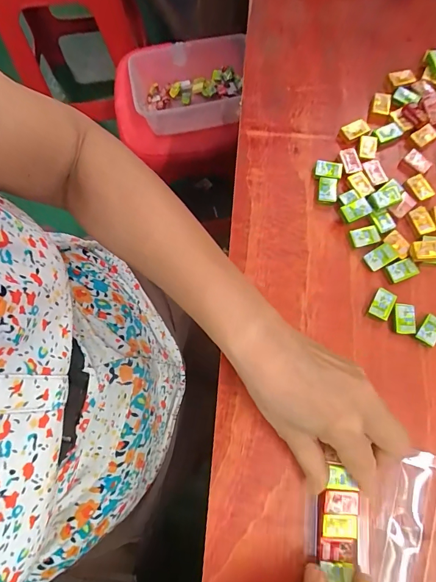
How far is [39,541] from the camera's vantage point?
8.15 inches

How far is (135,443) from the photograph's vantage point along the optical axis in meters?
0.318

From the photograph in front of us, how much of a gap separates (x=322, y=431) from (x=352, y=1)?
0.470 meters

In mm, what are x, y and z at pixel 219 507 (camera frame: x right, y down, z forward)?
(1, 166, 262)

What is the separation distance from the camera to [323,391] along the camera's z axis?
0.212 metres

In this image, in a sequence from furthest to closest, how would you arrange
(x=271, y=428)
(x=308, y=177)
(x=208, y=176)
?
1. (x=208, y=176)
2. (x=308, y=177)
3. (x=271, y=428)

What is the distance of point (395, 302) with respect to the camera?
0.299 meters

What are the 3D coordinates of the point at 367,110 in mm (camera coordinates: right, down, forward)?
(149, -179, 361)

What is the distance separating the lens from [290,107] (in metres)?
0.367

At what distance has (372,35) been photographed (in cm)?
40.8

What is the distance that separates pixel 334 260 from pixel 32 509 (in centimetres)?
28.7

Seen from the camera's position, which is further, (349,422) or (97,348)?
(97,348)

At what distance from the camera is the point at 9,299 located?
0.645ft

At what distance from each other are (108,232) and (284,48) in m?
0.294

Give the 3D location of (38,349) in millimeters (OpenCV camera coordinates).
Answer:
(-108, 36, 218)

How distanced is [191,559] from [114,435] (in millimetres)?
649

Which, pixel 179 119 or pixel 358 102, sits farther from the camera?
pixel 179 119

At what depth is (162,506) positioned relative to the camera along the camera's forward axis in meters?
0.816

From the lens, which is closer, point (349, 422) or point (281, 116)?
point (349, 422)

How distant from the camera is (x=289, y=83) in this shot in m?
0.378

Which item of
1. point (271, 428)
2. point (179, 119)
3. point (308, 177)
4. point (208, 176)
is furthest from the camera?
point (208, 176)

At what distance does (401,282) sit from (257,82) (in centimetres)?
25.1

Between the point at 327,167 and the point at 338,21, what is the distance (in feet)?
0.655
